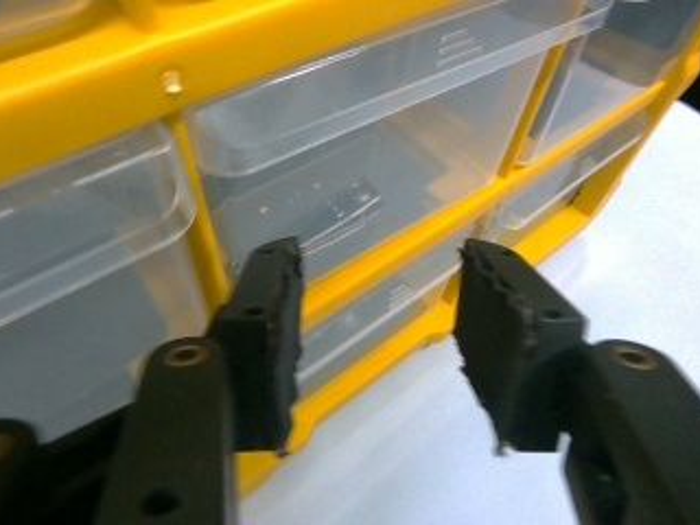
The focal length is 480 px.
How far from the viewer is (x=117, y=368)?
98 millimetres

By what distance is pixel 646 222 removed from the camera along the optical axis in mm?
342

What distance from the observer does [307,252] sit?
5.45 inches

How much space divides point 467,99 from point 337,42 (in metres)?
0.068

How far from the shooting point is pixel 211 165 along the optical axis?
0.084 m

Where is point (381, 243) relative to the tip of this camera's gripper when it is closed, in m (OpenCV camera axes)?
(0.004, -0.014, 0.049)

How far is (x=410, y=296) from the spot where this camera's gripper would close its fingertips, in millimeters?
71

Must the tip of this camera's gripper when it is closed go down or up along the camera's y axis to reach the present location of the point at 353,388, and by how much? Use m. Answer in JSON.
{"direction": "down", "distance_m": 0.054}

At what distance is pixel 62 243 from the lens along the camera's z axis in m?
0.068

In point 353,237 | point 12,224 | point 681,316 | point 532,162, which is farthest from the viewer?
point 681,316

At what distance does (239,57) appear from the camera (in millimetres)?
74

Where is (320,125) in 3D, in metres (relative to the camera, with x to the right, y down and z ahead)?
(-0.006, -0.028, 0.097)

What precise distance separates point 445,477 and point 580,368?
0.185m

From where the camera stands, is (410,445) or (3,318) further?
(410,445)

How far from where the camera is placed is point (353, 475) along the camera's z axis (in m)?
0.231

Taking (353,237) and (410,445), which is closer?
(353,237)

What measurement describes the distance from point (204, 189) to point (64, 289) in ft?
0.105

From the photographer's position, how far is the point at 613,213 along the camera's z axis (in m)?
0.345

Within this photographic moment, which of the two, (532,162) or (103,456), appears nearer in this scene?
(103,456)

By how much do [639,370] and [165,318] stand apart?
8.7 centimetres

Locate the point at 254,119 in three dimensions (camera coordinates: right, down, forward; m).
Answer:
(-0.017, -0.026, 0.085)

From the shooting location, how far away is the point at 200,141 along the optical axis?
80 millimetres

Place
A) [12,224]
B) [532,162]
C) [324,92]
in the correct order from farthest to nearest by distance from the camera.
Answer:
[532,162] → [324,92] → [12,224]

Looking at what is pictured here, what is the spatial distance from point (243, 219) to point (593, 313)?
26.6 cm

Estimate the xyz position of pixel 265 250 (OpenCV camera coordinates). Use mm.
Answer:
(-18, -3, 99)

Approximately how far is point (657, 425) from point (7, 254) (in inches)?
3.44

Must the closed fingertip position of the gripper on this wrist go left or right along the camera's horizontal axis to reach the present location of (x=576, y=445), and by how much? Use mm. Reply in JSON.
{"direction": "right", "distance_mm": 28}
